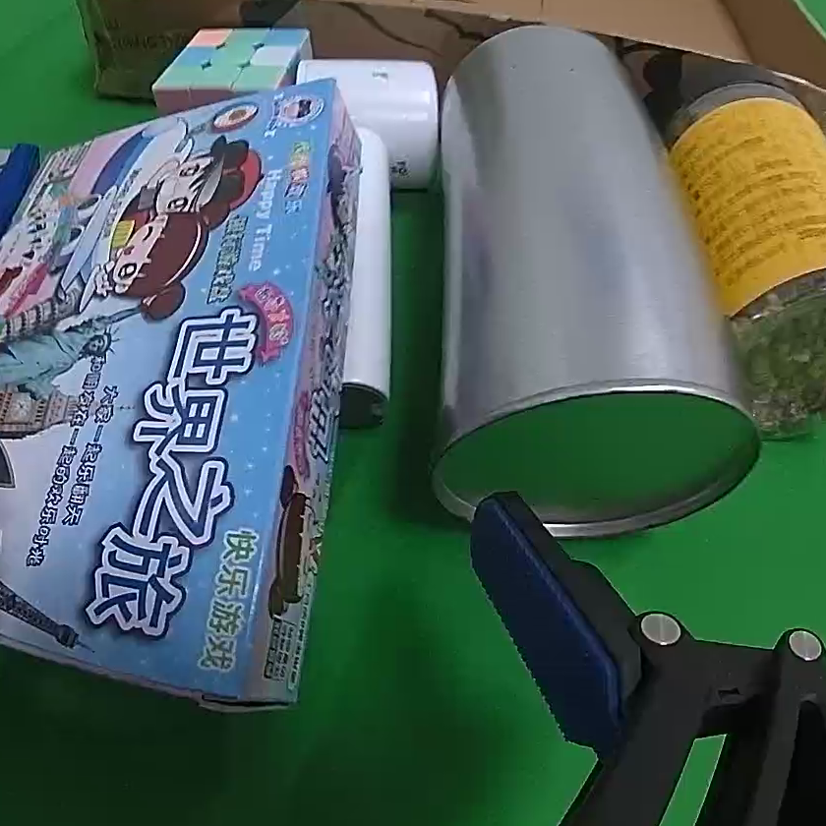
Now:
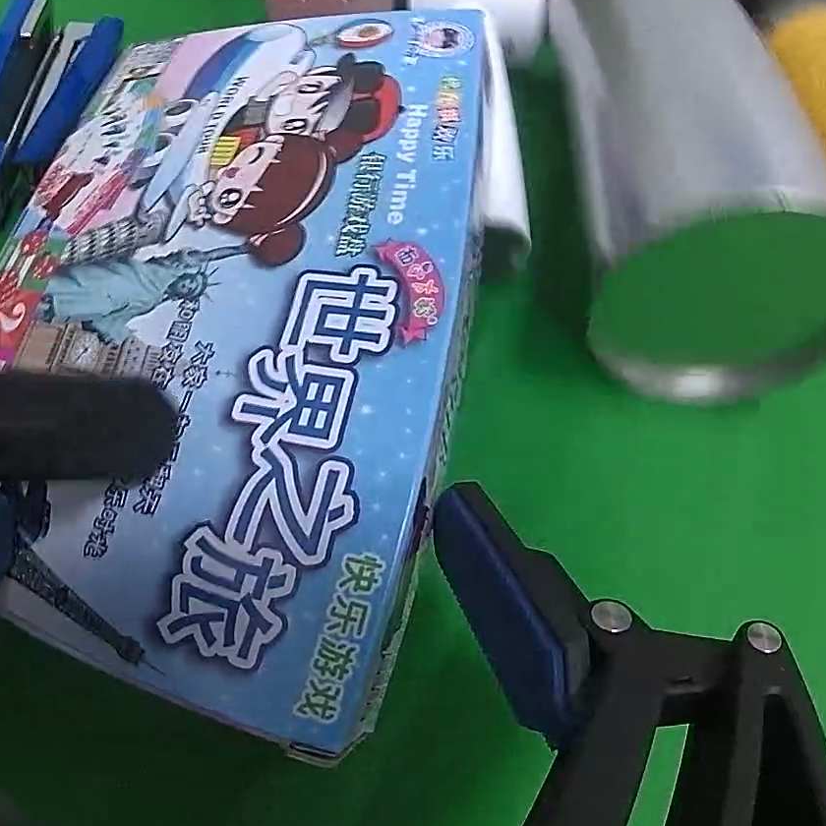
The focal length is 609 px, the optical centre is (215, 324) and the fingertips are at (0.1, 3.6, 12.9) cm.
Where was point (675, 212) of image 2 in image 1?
[530, 343]
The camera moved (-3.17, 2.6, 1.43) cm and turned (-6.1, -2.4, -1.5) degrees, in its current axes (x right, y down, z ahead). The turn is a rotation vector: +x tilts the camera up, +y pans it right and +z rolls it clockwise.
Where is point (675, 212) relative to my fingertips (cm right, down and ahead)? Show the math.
Same point in image 1: (530, 343)
Lens distortion: too large to triangulate
Depth ~ 9.7 cm
Right of the camera ~ 9.4 cm
Down from the camera ~ -2.3 cm
From the fingertips = (right, down, depth) - fingertips = (9.4, -2.3, 9.7) - (0.1, 3.6, 12.9) = (9.3, -5.9, -3.2) cm
Between the fingers? no
